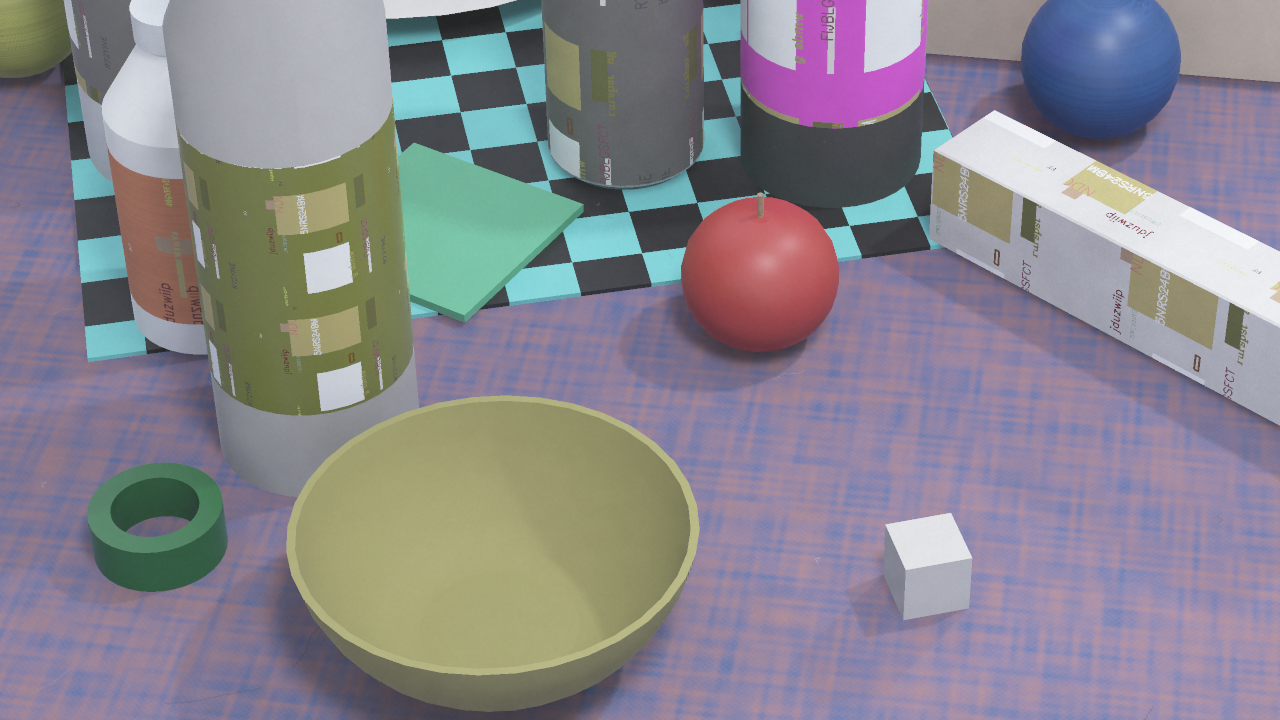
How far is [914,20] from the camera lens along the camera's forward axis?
4.037 feet

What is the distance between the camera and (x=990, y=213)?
3.991 ft

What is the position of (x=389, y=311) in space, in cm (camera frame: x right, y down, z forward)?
(-9.0, -1.7, 110.8)

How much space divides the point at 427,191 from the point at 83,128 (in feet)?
0.529

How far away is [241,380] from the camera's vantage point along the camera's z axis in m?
1.113

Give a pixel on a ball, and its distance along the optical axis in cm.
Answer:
(1100, 64), 126.2 cm

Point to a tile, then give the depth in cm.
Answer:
(470, 229), 125.7 cm

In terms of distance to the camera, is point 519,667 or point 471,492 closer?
point 519,667

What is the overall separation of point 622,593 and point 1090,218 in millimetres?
248

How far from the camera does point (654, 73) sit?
1.244 metres

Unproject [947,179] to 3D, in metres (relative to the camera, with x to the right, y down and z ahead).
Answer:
(0.122, -0.072, 1.225)

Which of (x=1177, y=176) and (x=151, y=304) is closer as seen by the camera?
(x=151, y=304)

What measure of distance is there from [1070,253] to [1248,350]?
84 mm

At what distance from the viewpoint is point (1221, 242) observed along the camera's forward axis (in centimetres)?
117.1

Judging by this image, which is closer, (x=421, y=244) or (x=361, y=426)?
(x=361, y=426)

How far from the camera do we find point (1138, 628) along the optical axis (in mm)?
1078

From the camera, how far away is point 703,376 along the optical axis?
1.190 meters

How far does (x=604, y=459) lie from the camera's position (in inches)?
43.23

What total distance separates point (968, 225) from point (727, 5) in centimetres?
21.3
